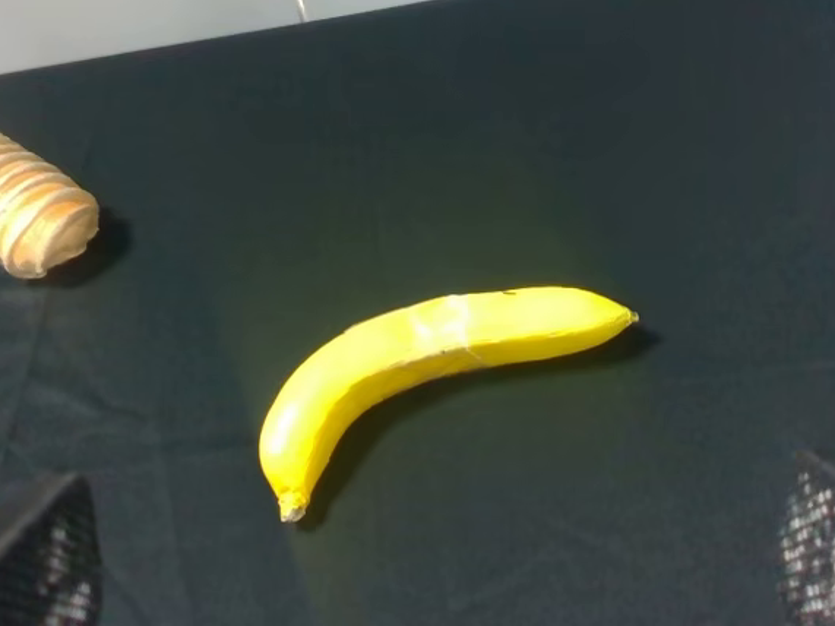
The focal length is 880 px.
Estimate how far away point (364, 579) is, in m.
0.385
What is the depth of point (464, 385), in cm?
44.4
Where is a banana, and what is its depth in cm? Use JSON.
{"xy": [429, 347], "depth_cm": 41.9}
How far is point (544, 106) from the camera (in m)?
0.580
